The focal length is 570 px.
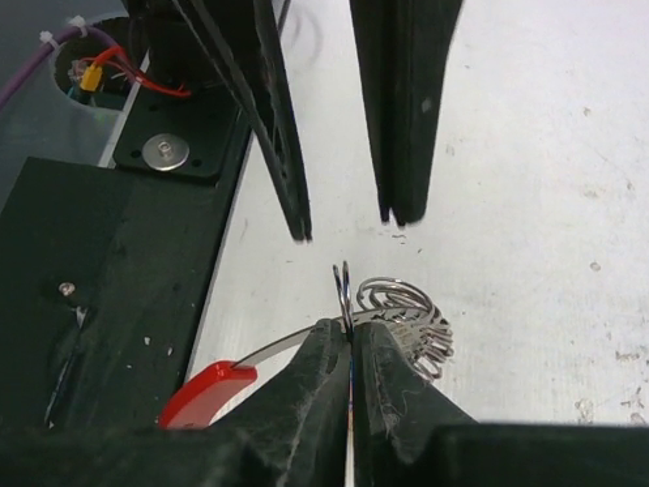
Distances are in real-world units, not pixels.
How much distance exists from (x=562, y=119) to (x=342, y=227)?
196 millimetres

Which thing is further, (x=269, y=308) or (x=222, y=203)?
(x=222, y=203)

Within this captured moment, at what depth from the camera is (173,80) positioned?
40.0 centimetres

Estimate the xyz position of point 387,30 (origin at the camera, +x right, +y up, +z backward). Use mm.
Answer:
(12, 41, -110)

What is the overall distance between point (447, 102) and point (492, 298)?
16.2 cm

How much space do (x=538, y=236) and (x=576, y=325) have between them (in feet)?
0.21

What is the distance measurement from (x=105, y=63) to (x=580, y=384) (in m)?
0.38

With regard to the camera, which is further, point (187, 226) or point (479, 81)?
point (479, 81)

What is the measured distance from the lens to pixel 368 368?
0.11 metres

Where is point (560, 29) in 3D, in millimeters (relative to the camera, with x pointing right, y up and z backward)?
(201, 181, -474)

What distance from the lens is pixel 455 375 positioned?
1.055 feet

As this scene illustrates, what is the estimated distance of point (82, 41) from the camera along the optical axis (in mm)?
436

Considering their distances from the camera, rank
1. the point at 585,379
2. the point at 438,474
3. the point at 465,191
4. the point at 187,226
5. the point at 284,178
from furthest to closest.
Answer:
the point at 465,191, the point at 187,226, the point at 585,379, the point at 284,178, the point at 438,474

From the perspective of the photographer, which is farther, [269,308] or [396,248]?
[396,248]

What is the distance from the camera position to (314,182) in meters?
0.39

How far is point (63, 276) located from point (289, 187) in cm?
27.0

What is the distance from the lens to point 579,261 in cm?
36.2

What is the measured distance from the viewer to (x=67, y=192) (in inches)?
14.63

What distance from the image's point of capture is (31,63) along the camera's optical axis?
1.376 feet

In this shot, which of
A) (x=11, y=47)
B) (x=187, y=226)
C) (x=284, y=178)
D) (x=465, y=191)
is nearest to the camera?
(x=284, y=178)

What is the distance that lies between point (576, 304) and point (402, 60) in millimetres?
289

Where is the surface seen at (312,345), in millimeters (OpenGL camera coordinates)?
(-2, -22, -122)

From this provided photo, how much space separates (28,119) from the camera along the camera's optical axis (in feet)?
1.32
